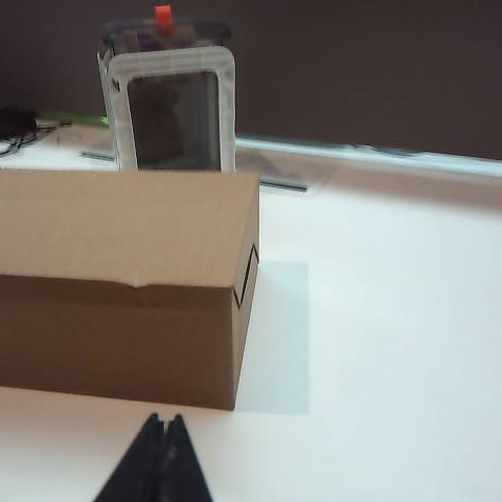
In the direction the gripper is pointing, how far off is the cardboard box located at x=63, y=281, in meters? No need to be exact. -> 0.15 meters
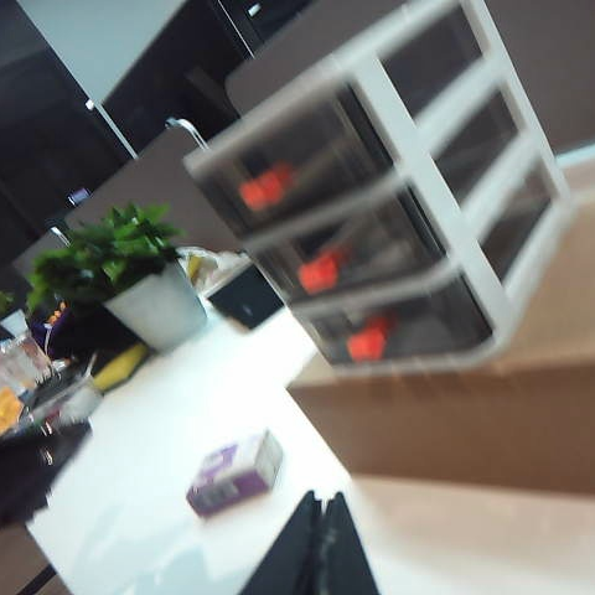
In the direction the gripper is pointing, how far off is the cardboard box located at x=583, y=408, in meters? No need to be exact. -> 0.14 meters
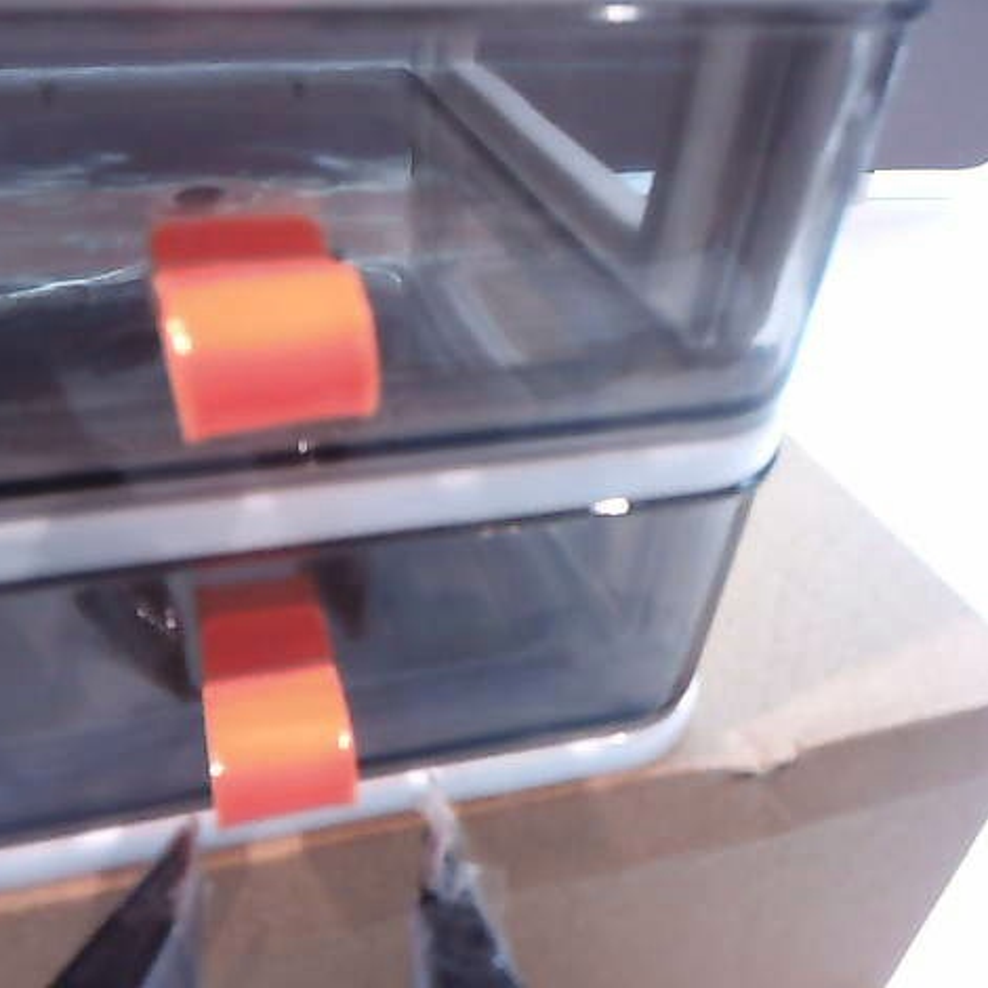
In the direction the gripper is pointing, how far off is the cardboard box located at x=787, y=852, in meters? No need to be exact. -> 0.05 meters
